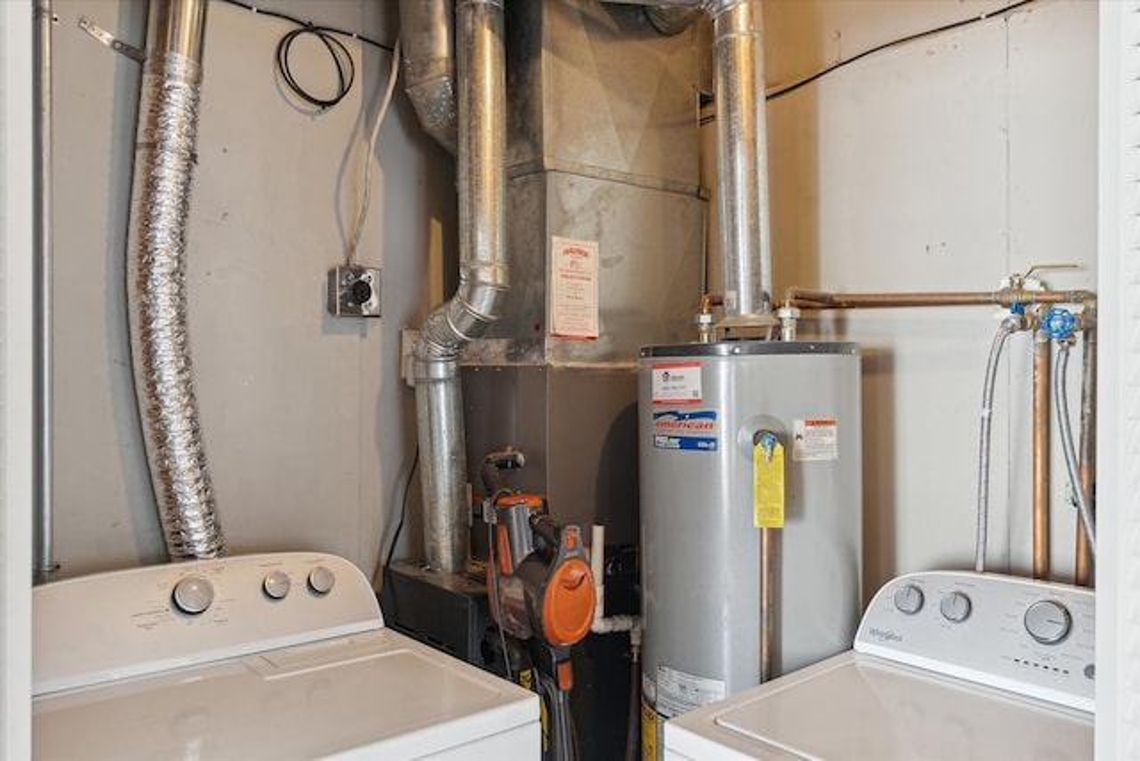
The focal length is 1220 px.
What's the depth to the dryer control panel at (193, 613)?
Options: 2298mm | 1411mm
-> 2298mm
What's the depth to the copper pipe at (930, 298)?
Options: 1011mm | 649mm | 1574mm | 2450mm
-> 2450mm
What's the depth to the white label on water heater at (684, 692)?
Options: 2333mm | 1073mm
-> 2333mm
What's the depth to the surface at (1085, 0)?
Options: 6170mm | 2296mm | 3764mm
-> 2296mm
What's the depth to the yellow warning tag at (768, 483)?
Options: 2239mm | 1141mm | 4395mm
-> 2239mm
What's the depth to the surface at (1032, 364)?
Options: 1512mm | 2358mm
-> 2358mm
